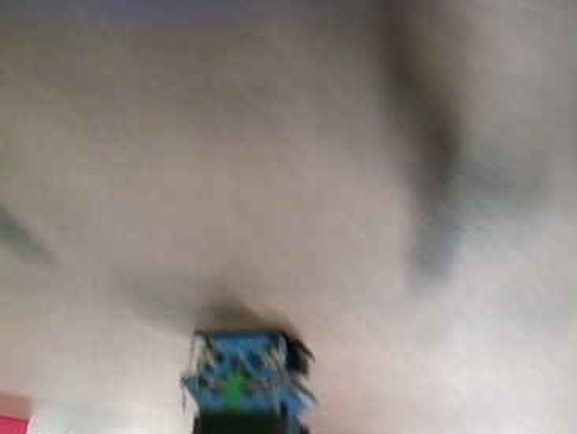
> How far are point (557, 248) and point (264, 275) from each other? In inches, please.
2.6
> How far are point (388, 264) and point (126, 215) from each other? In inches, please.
2.3
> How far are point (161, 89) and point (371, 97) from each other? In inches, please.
1.2
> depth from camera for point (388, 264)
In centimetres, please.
13.6
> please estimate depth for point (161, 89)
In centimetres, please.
8.7
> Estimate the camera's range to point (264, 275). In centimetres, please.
14.8
